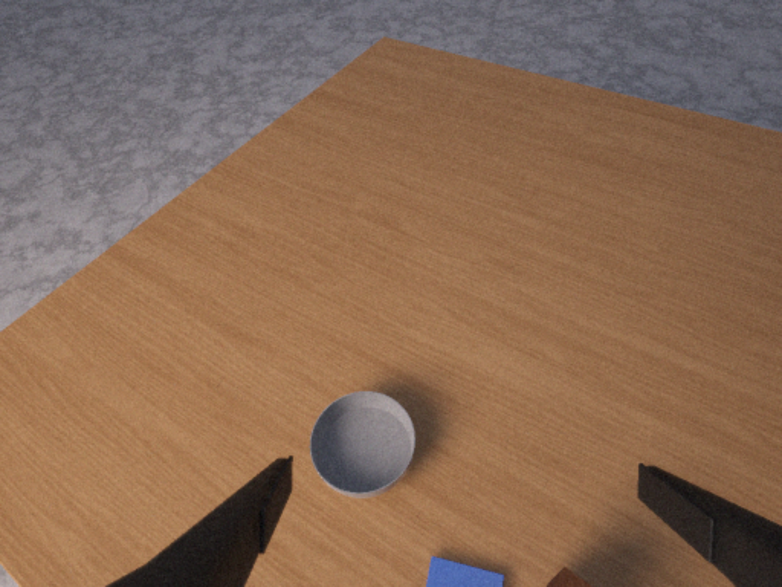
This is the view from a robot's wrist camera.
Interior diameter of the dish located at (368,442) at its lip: 96 mm
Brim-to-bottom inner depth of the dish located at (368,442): 26 mm
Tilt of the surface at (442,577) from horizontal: 0 deg
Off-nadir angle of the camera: 38 deg
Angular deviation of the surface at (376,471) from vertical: 90 deg
